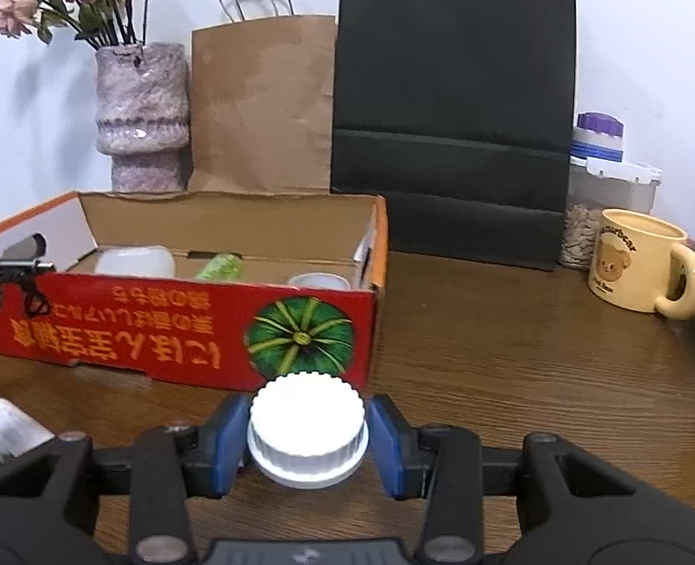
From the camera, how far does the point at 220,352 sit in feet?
0.890

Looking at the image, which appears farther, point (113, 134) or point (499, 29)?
point (113, 134)

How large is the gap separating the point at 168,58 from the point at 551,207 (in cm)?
50.5

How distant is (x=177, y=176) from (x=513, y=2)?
19.41 inches

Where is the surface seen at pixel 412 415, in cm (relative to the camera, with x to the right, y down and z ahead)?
(3.8, 7.6, 27.2)

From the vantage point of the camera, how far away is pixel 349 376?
0.272 metres

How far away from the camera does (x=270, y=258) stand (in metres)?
0.493

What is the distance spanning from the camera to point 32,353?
0.287m

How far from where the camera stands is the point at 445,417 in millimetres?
270

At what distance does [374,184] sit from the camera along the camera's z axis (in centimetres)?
53.1

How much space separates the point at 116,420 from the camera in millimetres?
246

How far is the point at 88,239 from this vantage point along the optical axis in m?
0.490

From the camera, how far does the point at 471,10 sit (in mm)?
444

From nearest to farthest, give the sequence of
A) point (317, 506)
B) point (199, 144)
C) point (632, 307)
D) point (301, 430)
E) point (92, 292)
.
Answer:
point (301, 430) < point (317, 506) < point (92, 292) < point (632, 307) < point (199, 144)

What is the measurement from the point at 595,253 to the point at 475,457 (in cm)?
43.8

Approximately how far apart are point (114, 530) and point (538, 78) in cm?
51.1

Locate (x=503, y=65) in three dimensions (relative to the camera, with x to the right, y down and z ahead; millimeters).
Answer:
(165, -223, 453)

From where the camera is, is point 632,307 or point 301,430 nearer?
point 301,430

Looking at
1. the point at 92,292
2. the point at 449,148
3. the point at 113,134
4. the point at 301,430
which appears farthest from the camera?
the point at 113,134

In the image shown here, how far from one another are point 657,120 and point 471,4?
0.976ft

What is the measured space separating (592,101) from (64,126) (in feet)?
2.775

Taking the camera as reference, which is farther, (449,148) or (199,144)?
(199,144)

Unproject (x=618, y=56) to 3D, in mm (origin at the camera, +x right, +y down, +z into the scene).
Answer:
(351, -286, 508)
